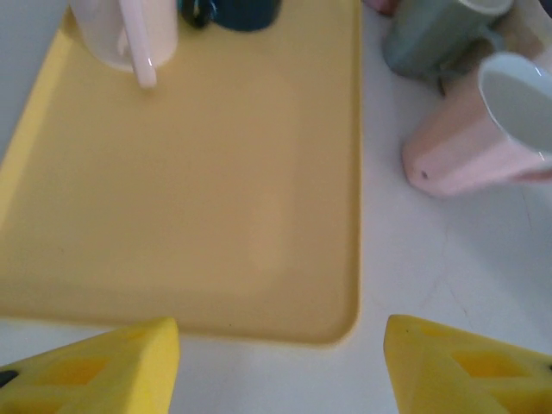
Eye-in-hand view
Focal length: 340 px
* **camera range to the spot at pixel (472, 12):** 27.8 cm
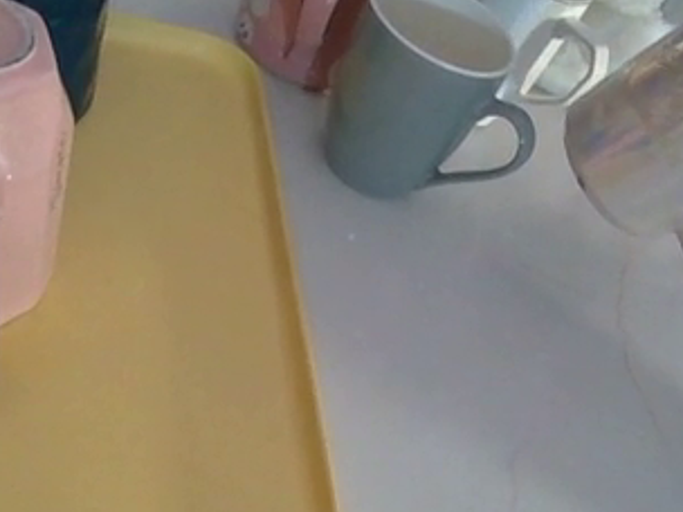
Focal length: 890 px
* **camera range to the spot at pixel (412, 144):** 45.8 cm
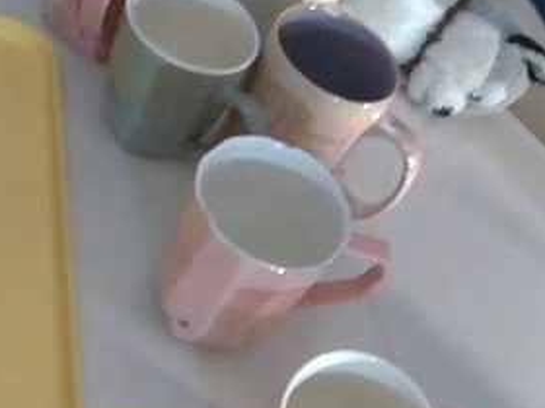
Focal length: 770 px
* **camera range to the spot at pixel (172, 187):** 51.1 cm
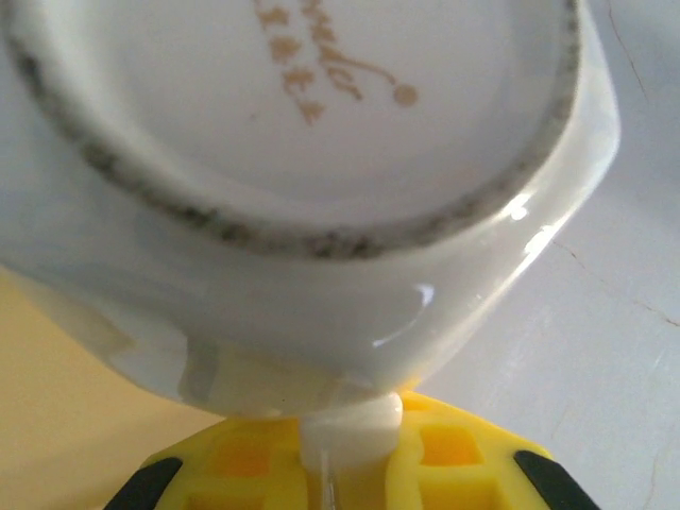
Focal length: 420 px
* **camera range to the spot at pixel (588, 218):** 25.2 cm
